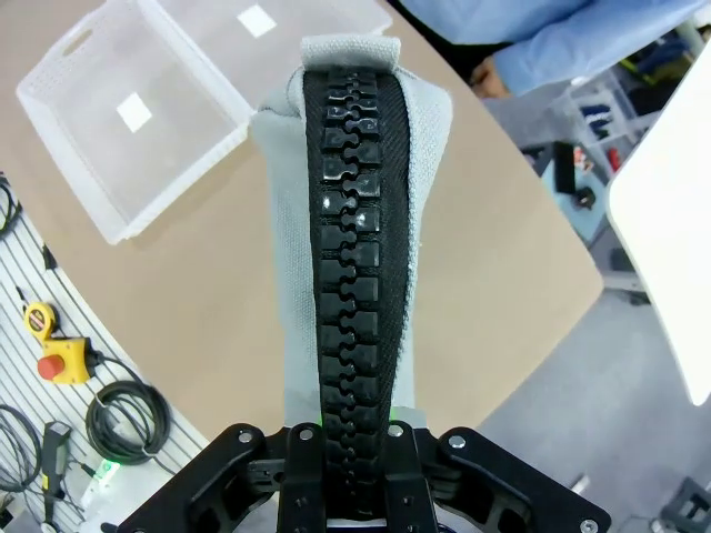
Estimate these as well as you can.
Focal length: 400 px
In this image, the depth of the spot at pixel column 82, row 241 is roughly 45 centimetres.
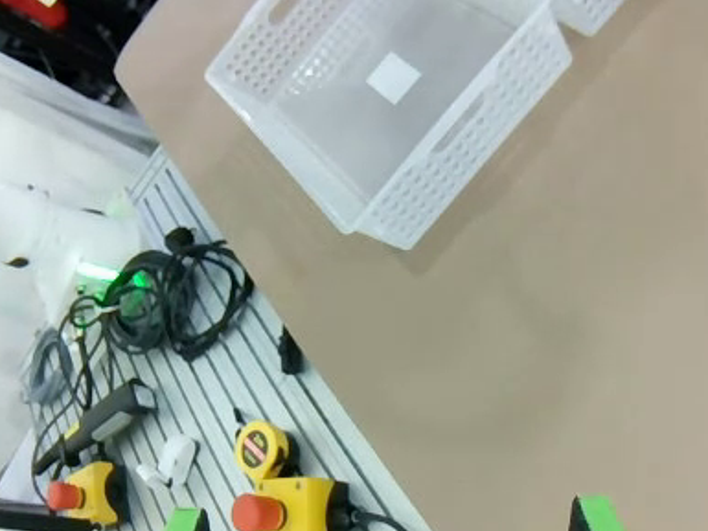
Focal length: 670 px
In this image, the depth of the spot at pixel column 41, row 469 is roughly 91 centimetres.
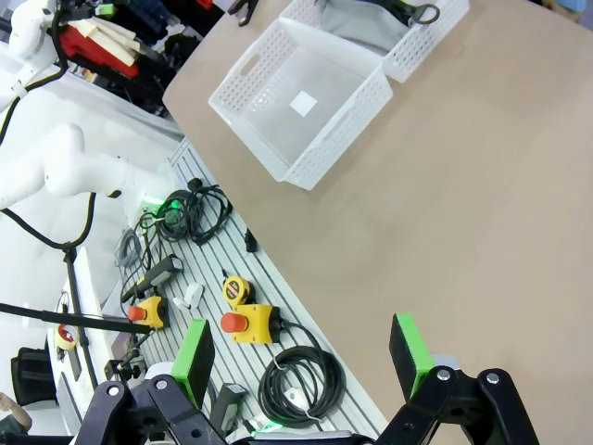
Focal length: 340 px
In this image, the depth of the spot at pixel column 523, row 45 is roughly 35 centimetres.
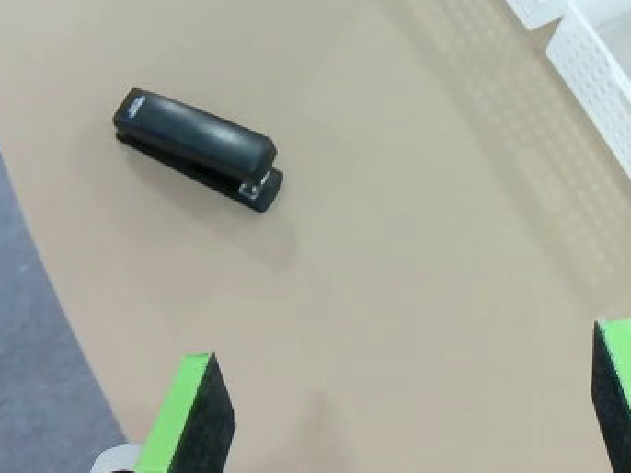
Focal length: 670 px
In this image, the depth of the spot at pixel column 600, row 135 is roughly 51 centimetres.
